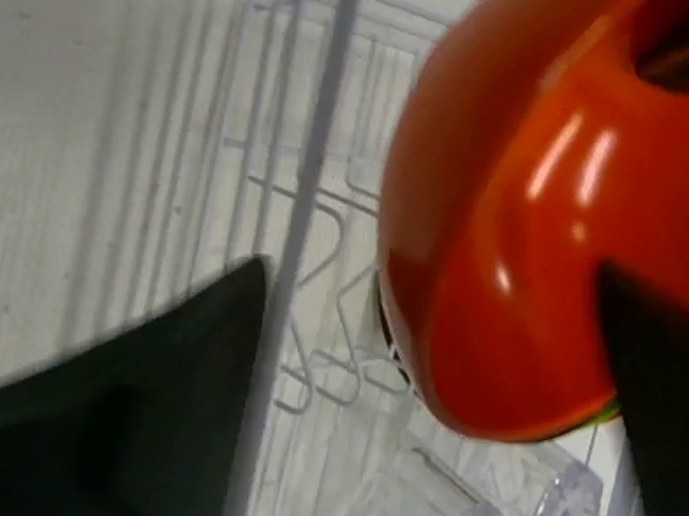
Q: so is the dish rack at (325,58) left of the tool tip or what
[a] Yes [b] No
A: [a]
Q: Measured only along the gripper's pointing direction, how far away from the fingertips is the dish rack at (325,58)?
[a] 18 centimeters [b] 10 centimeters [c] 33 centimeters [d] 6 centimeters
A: [a]
